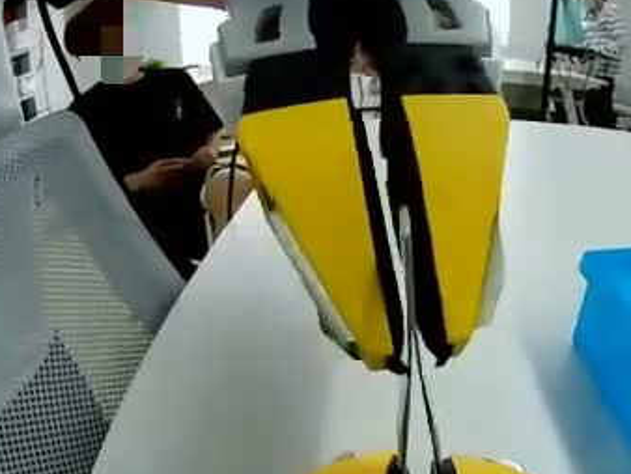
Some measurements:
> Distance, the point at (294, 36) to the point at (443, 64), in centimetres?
About 3.8 centimeters.
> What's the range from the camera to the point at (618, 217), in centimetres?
About 27.9 centimeters.
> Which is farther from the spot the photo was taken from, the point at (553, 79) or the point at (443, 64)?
The point at (553, 79).
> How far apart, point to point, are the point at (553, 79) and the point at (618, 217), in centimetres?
About 191.7 centimeters.
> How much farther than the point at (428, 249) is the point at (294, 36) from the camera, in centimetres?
About 3.4 centimeters.
